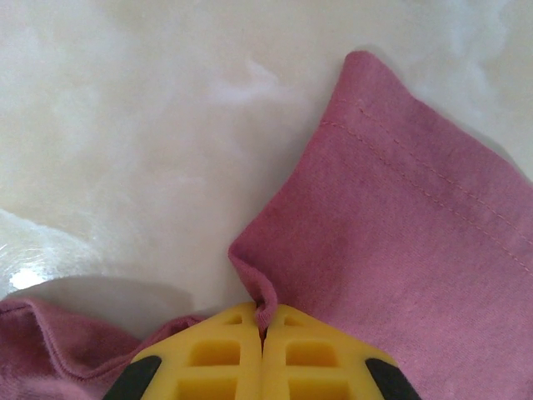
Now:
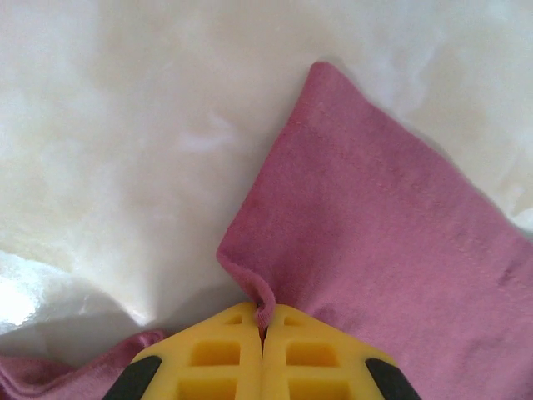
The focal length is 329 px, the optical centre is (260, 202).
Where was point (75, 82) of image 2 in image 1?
[92, 20]
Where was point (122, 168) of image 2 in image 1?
[144, 122]
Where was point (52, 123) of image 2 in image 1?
[66, 69]
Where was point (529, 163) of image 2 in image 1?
out of view
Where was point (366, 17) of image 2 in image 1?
out of view
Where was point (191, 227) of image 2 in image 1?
[222, 193]
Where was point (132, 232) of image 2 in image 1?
[156, 197]
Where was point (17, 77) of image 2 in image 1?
[27, 13]
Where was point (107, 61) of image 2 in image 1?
out of view
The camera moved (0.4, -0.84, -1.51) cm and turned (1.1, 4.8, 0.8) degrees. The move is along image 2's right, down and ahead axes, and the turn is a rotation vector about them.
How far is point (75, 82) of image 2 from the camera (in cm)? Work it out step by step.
Match in image 1: (92, 20)
Lens distortion: small
Corrected for the turn = (92, 20) rotated by (-1.1, -4.8, -0.8) degrees = (55, 22)
Parallax in y = 22 - 82 = -60 px
Pixels from centre = 22 - 202 = -180 px
Depth = (focal length · move down - pixels from centre · move ahead) / parallax = (329 · (-0.84) - (-180) · (-1.51)) / (-60) = (-276.36 - 271.8) / (-60) = -548.16 / (-60) = 9.1 cm
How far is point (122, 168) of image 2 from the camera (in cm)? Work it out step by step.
Match in image 1: (144, 122)
Lens distortion: small
Corrected for the turn = (144, 122) rotated by (-1.1, -4.8, -0.8) degrees = (111, 128)
Parallax in y = 128 - 168 = -40 px
Pixels from centre = 128 - 202 = -74 px
Depth = (focal length · move down - pixels from centre · move ahead) / parallax = (329 · (-0.84) - (-74) · (-1.51)) / (-40) = (-276.36 - 111.74) / (-40) = -388.1 / (-40) = 9.7 cm
